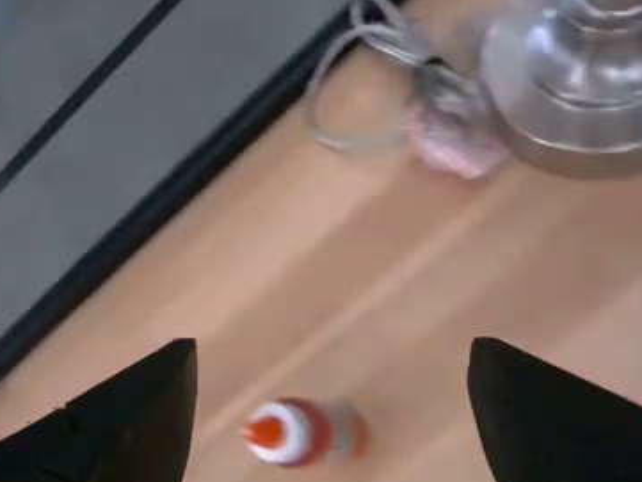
Prompt: Give me the difference in range between the point at column 24, row 57 and the point at column 491, row 201, the first being farther. [centimeters]
Response: 141.3 centimeters

Prompt: Give me the difference in range between the point at column 146, row 175 and the point at column 251, row 329, the first being farther. [centimeters]
Response: 106.6 centimeters

Prompt: Give me the difference in range between the point at column 164, row 226 and the point at column 605, row 100, the first being farther. [centimeters]
Response: 11.0 centimeters

Prompt: please estimate depth for the point at column 40, row 141
[centimeters]
Response: 162.2 centimeters

Prompt: What's the spatial distance between the point at column 491, row 201 and the point at column 251, row 329 in centimeters?
Response: 17.1 centimeters

